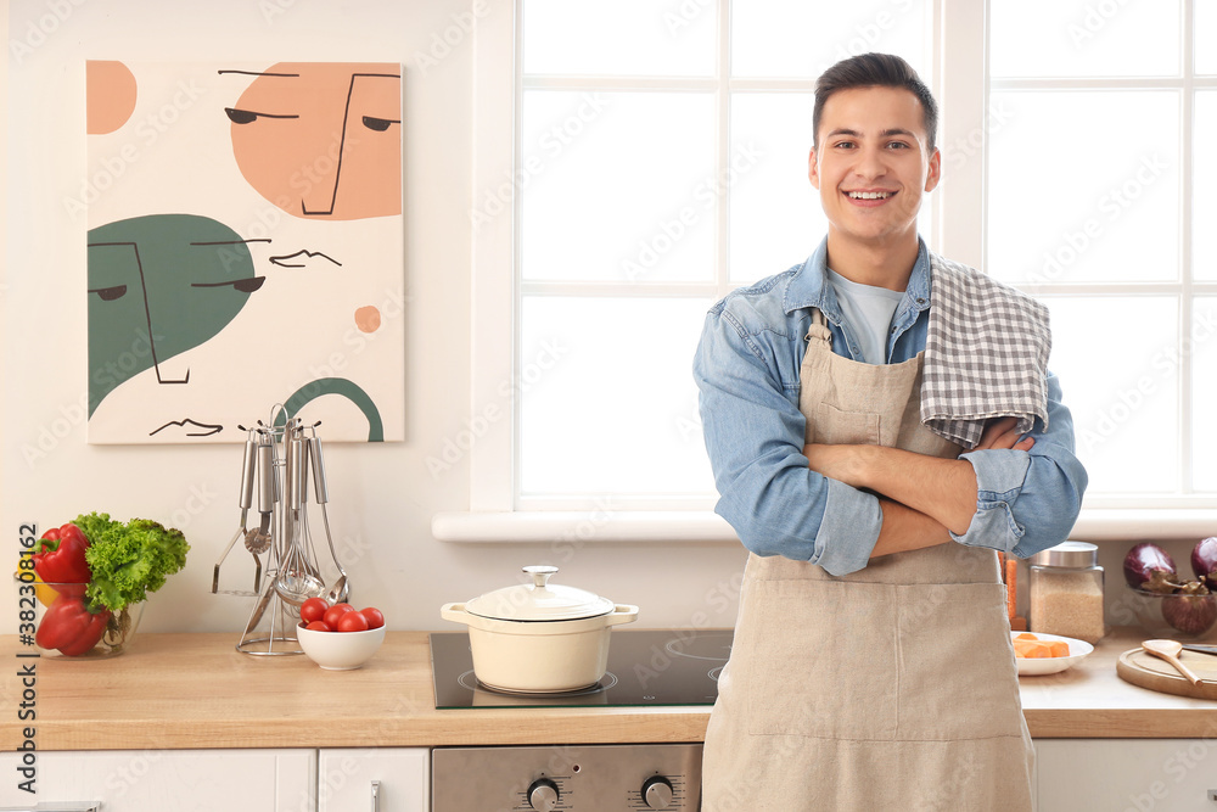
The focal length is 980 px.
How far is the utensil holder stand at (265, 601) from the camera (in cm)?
193.2
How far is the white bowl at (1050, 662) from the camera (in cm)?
168.8
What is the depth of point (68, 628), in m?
1.778
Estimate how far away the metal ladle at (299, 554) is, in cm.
191.2
